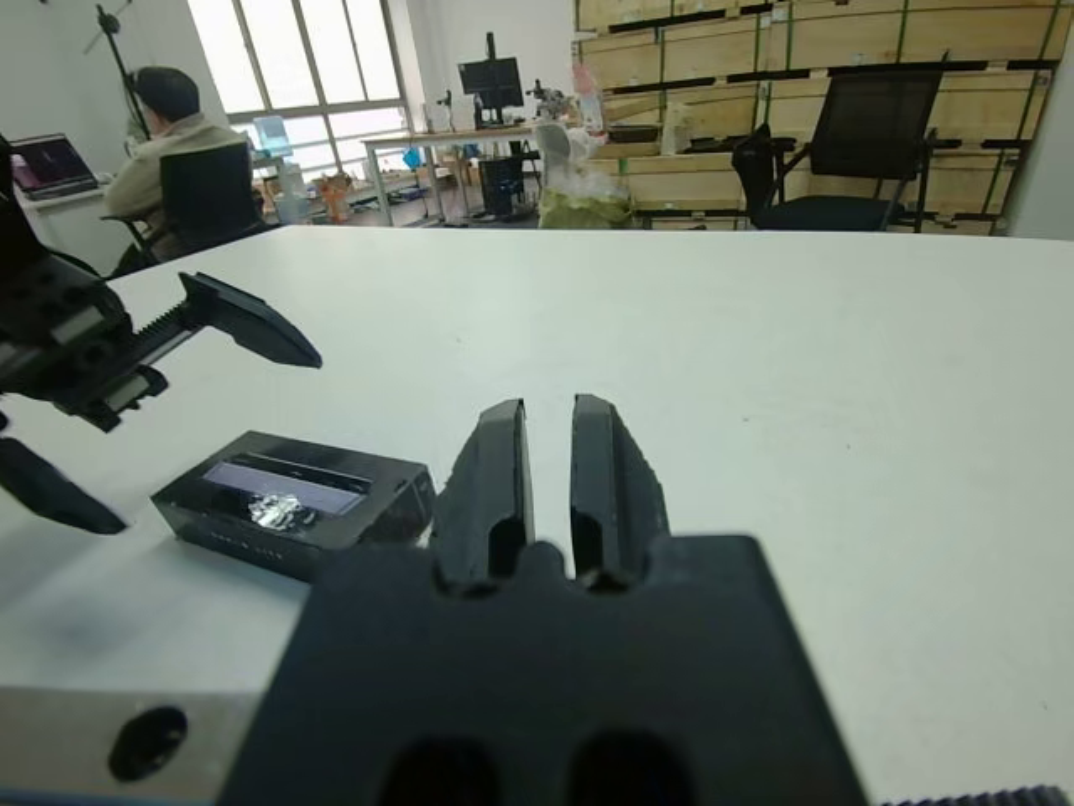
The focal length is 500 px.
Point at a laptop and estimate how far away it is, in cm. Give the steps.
Location: (51, 168)
Endpoints: (47, 136), (59, 197)
Apparent size = √((59 − 47)² + (197 − 136)²) = 62 px
Actual size ≈ 24.0 cm
Distance from the camera = focal length × actual size / apparent size = 500 × 24.0 / 62 = 193.5 cm
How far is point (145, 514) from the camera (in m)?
0.245
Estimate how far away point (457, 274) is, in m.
0.580
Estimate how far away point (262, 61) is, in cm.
344.4
